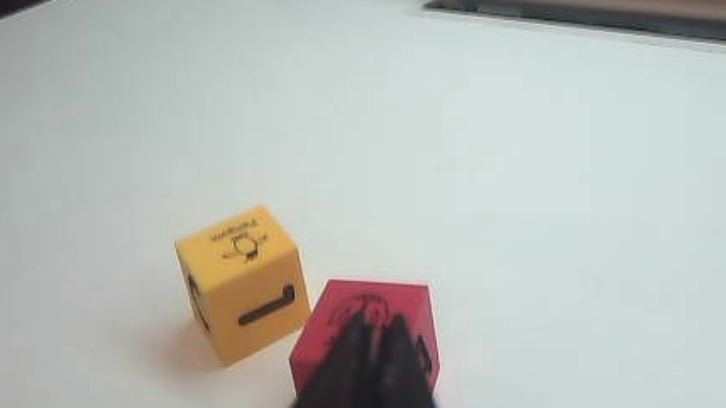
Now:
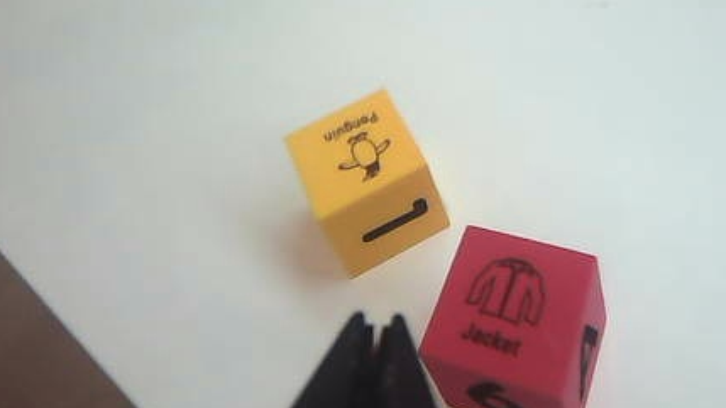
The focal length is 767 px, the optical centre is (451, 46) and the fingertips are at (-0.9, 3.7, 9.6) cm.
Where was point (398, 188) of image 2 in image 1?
[273, 267]
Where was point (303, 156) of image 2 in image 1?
[191, 252]
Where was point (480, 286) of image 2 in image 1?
[339, 313]
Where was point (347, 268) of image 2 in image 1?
[221, 360]
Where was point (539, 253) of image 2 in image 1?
[384, 288]
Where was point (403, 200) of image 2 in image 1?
[276, 282]
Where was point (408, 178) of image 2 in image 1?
[282, 259]
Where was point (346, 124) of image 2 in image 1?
[229, 229]
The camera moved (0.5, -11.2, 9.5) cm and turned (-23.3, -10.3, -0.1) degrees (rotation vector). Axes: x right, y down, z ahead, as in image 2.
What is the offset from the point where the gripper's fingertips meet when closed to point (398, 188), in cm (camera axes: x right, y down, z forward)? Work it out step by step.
In image 1: (273, 267)
Lens distortion: small
Without the rotation = (273, 267) rotated by (23.3, 10.3, 0.1) degrees = (419, -54)
Shift in y = -54 - 188 = -242 px
Pixels from centre = -54 - 46 = -100 px
Depth = (focal length × move down - pixels from centre × move ahead) / shift = (767 × (-11.2) - (-100) × 9.5) / (-242) = (-8590.4 - (-950)) / (-242) = -7640.4 / (-242) = 31.6 cm
Right of the camera = (x - centre x) × depth / focal length = (398 - 451) × 31.6 / 767 = -2.2 cm
Down from the camera = (y - centre y) × depth / focal length = (188 - 46) × 31.6 / 767 = 5.9 cm
From the fingertips = (right, down, depth) - fingertips = (-2.2, 5.9, 31.6) - (-0.9, 3.7, 9.6) = (-1.3, 2.2, 22.0) cm
Between the fingers? no
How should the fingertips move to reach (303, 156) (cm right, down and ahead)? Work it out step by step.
In image 1: (191, 252)
Lens distortion: small
Without the rotation = (191, 252) rotated by (23.3, 10.3, 0.1) degrees = (343, -68)
Shift in y = -68 - 156 = -224 px
Pixels from centre = -68 - 46 = -114 px
Depth = (focal length × move down - pixels from centre × move ahead) / shift = (767 × (-11.2) - (-114) × 9.5) / (-224) = (-8590.4 - (-1083)) / (-224) = -7507.4 / (-224) = 33.5 cm
Right of the camera = (x - centre x) × depth / focal length = (303 - 451) × 33.5 / 767 = -6.5 cm
Down from the camera = (y - centre y) × depth / focal length = (156 - 46) × 33.5 / 767 = 4.8 cm
From the fingertips = (right, down, depth) - fingertips = (-6.5, 4.8, 33.5) - (-0.9, 3.7, 9.6) = (-5.6, 1.1, 23.9) cm
Between the fingers? no
